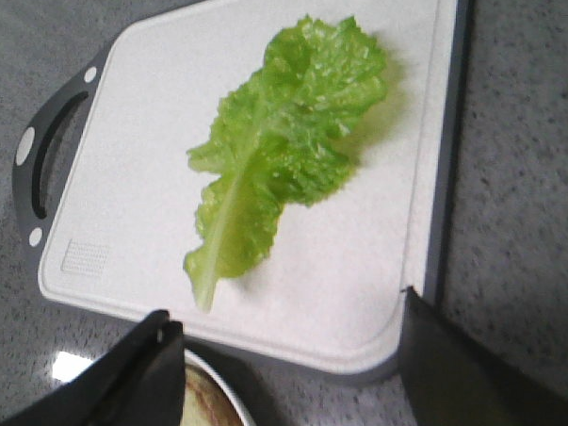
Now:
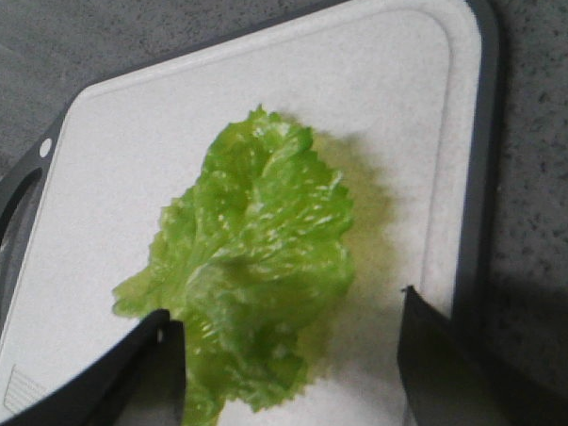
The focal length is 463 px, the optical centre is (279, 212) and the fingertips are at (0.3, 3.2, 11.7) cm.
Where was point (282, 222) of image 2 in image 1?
[332, 78]
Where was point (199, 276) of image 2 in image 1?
[268, 121]
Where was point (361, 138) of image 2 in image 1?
[381, 33]
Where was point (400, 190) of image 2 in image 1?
[409, 60]
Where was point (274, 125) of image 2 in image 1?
[317, 30]
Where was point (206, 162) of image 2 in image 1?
[267, 52]
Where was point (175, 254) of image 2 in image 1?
[236, 126]
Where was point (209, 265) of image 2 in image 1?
[276, 113]
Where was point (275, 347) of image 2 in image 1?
[329, 150]
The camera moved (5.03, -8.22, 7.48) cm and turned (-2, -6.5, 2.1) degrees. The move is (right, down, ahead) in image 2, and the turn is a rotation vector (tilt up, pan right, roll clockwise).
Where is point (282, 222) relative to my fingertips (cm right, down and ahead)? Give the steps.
Match in image 1: (332, 78)
Lens distortion: small
Without the rotation = (332, 78) rotated by (2, 6.5, -2.1) degrees = (382, 55)
Disparity in y = 55 - 222 = -167 px
Pixels from centre = 55 - 212 = -157 px
Depth = (focal length * move down - pixels from centre * move ahead) / disparity = (463 * (-8.22) - (-157) * 7.48) / (-167) = (-3805.86 - (-1174.36)) / (-167) = -2631.5 / (-167) = 15.8 cm
Right of the camera = (x - centre x) * depth / focal length = (282 - 279) * 15.8 / 463 = 0.1 cm
Down from the camera = (y - centre y) * depth / focal length = (222 - 212) * 15.8 / 463 = 0.3 cm
Offset = (right, down, depth) - fingertips = (0.1, 0.3, 15.8) - (0.3, 3.2, 11.7) = (-0.2, -2.9, 4.1) cm
Would the fingertips close on that exact spot? no
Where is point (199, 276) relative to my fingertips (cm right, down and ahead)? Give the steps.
Match in image 1: (268, 121)
Lens distortion: small
Without the rotation = (268, 121) rotated by (2, 6.5, -2.1) degrees = (317, 103)
Disparity in y = 103 - 276 = -173 px
Pixels from centre = 103 - 212 = -109 px
Depth = (focal length * move down - pixels from centre * move ahead) / disparity = (463 * (-8.22) - (-109) * 7.48) / (-173) = (-3805.86 - (-815.32)) / (-173) = -2990.54 / (-173) = 17.3 cm
Right of the camera = (x - centre x) * depth / focal length = (199 - 279) * 17.3 / 463 = -3.0 cm
Down from the camera = (y - centre y) * depth / focal length = (276 - 212) * 17.3 / 463 = 2.4 cm
Offset = (right, down, depth) - fingertips = (-3.0, 2.4, 17.3) - (0.3, 3.2, 11.7) = (-3.3, -0.8, 5.6) cm
Would the fingertips close on that exact spot? no
